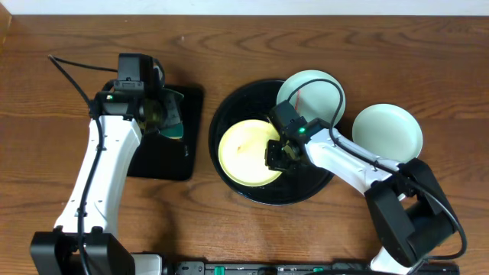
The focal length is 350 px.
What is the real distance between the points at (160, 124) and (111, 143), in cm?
22.1
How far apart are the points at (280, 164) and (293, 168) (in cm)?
3.3
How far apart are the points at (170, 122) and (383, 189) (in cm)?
42.7
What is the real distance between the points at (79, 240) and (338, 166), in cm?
38.8
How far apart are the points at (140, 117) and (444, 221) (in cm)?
46.1
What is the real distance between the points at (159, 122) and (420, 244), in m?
0.490
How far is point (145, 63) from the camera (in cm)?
61.1
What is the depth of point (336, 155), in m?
0.563
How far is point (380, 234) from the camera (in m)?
0.502
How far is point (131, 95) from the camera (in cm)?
53.7
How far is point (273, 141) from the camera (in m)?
0.824
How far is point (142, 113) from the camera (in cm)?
54.1
